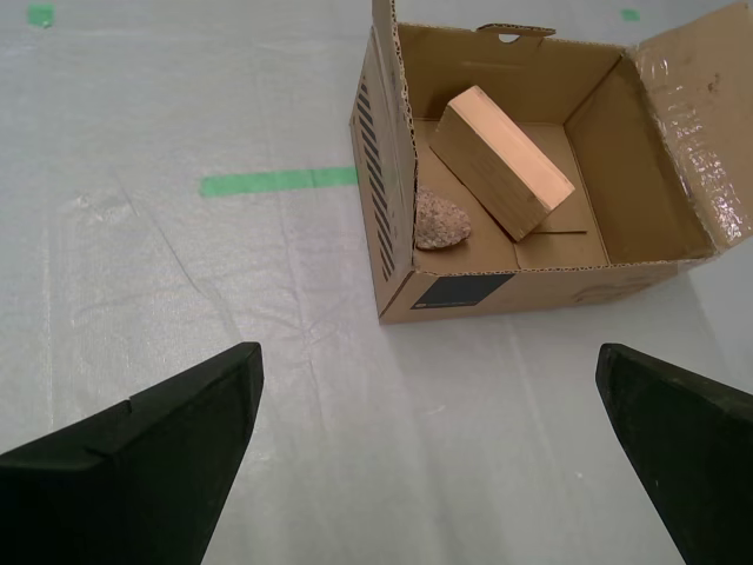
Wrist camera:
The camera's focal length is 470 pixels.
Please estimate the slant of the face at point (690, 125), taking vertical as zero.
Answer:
36°
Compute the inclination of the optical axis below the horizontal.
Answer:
66°
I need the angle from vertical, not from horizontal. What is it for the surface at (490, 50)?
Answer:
2°
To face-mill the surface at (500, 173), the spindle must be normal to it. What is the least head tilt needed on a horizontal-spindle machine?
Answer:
1°
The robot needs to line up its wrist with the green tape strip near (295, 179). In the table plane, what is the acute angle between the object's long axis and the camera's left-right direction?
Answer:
13°
